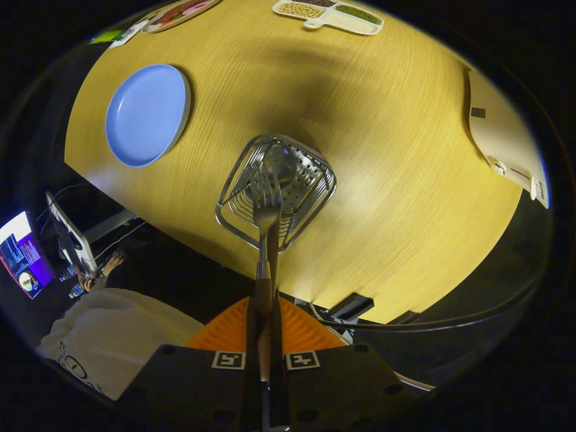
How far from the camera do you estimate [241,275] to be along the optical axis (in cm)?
34.1

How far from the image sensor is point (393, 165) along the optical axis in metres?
0.20

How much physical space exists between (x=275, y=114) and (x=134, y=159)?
256 millimetres

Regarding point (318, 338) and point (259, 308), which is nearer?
point (318, 338)

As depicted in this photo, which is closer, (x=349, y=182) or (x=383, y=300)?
(x=349, y=182)

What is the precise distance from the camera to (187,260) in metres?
0.33

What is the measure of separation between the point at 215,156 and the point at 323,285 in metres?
0.29

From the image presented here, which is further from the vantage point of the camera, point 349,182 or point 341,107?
point 349,182

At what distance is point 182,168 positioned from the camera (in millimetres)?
262

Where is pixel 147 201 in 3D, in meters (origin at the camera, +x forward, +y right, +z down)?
(0.308, -0.267, -0.036)

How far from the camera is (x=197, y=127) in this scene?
0.23 metres

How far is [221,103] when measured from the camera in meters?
0.21

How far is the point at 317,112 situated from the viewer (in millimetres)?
195

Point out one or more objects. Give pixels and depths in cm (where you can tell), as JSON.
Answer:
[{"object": "blue plate", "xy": [147, 114], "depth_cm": 21.5}, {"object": "fork", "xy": [266, 207], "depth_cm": 16.9}, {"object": "lit screen", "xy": [21, 252]}, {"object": "divided tray", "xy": [329, 15]}, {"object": "wire cutlery holder", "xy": [238, 207]}, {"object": "wooden table", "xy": [388, 197], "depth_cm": 22.5}]

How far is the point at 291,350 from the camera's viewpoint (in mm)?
70

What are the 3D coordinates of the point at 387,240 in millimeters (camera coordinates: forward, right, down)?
(251, 142, 37)

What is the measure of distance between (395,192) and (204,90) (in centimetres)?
29.5

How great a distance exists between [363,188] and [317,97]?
13.6cm
